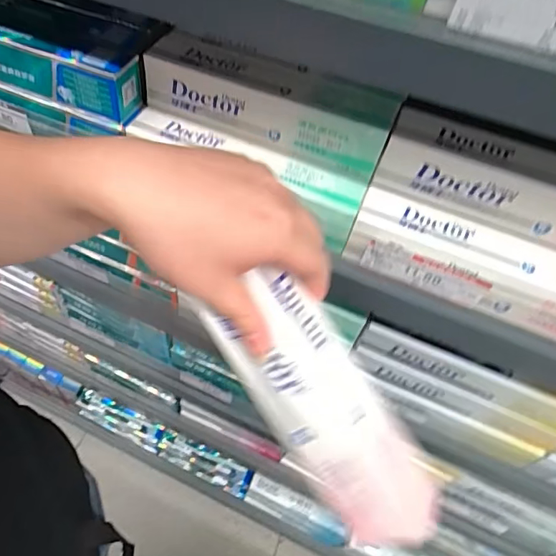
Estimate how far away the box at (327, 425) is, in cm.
32.8
